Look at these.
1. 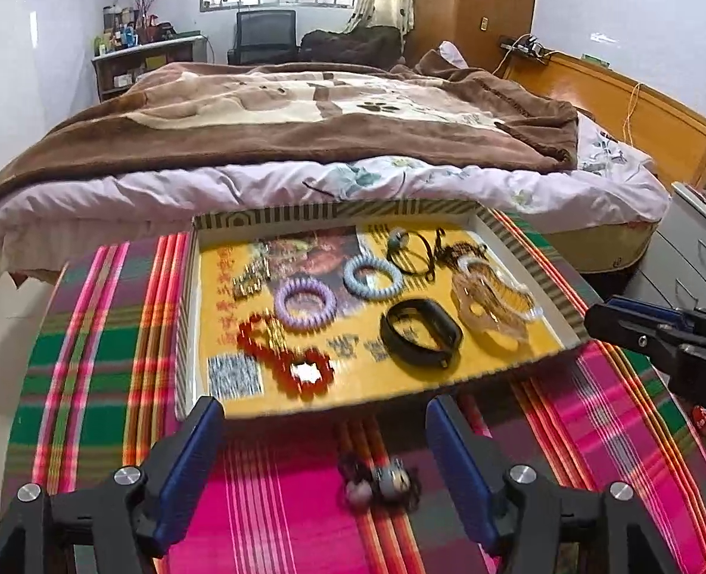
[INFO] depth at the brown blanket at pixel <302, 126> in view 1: 81 centimetres
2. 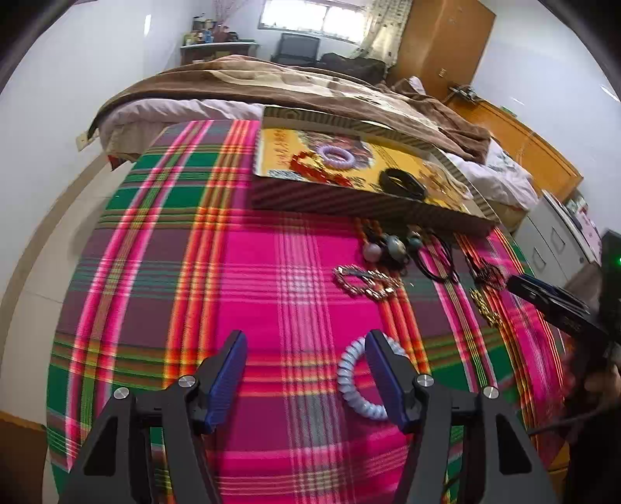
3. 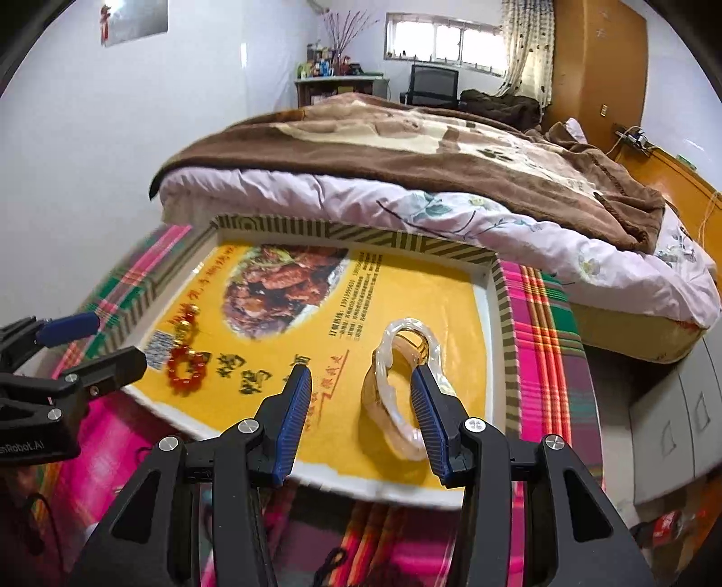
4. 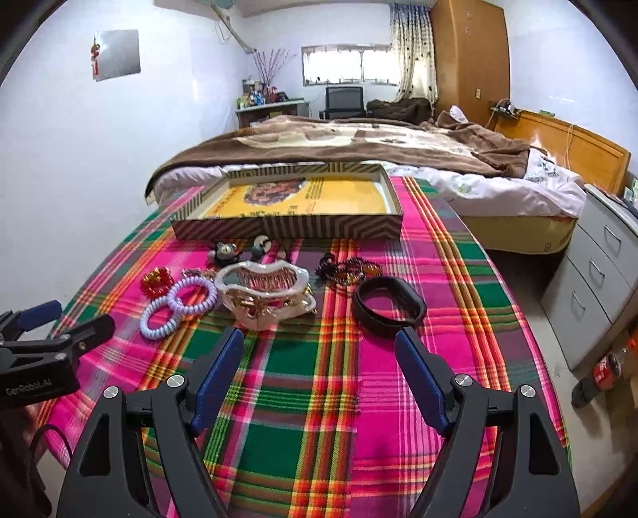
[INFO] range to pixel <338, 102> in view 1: 110 centimetres
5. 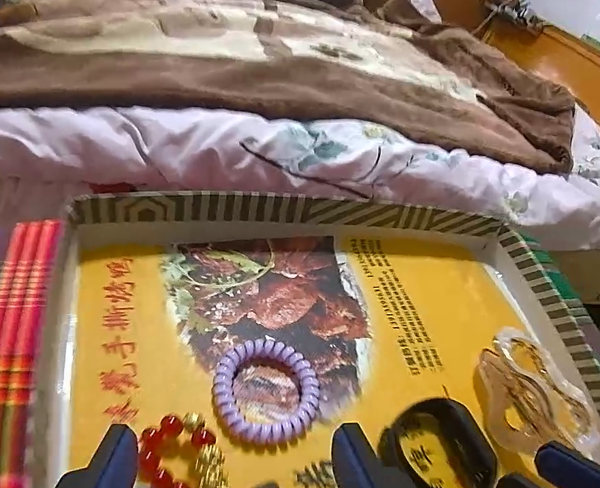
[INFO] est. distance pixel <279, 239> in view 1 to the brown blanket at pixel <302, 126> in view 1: 56 centimetres
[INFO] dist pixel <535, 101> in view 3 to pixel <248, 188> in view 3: 242 centimetres
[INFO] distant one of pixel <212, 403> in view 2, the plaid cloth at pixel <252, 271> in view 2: the plaid cloth at pixel <252, 271> in view 2
